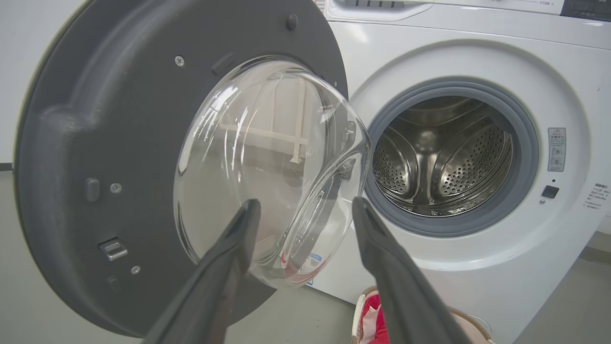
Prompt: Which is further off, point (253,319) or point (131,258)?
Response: point (253,319)

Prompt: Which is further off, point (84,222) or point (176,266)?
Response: point (176,266)

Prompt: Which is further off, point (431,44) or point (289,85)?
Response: point (431,44)

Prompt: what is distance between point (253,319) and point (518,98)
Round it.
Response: 78 cm

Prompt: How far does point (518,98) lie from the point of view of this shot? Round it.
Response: 41 cm

